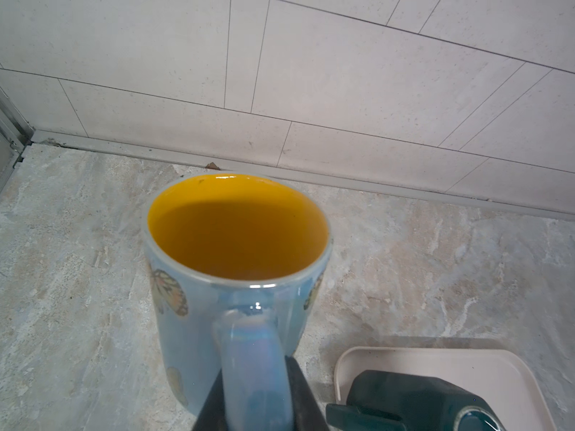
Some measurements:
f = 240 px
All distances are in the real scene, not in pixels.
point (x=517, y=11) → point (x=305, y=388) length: 0.38 m
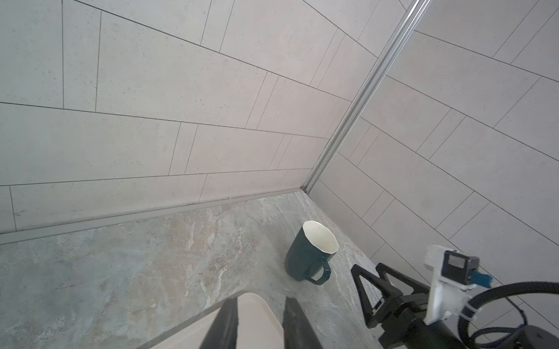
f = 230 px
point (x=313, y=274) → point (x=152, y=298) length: 0.31 m
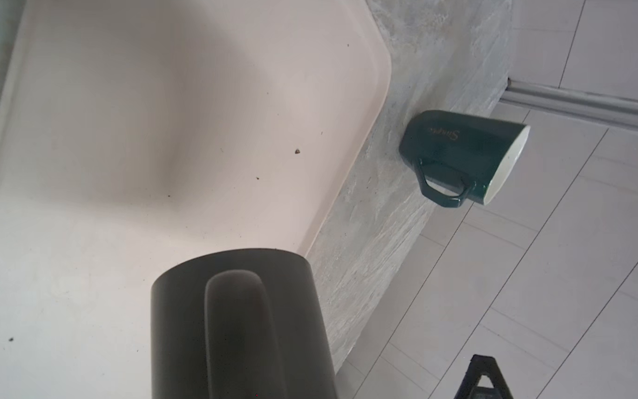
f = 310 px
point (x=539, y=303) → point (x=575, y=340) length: 0.07 m
